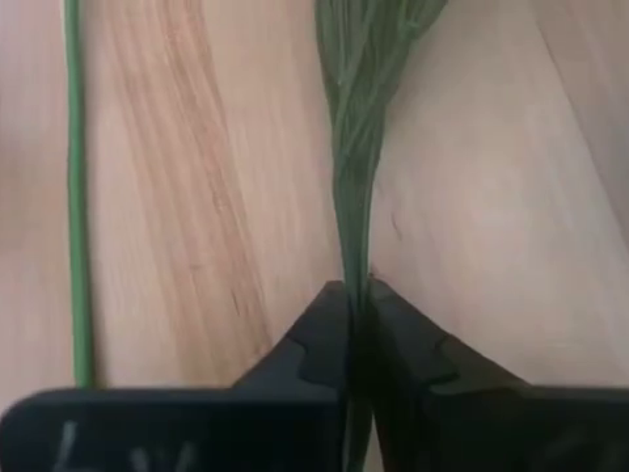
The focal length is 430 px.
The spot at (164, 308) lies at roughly 10.6 cm from the camera.
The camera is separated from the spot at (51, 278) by 11.0 cm.
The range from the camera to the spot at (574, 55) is 10.7 cm.
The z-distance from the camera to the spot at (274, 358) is 6.7 cm.
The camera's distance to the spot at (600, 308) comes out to 9.6 cm.
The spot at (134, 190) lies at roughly 11.2 cm from the camera.
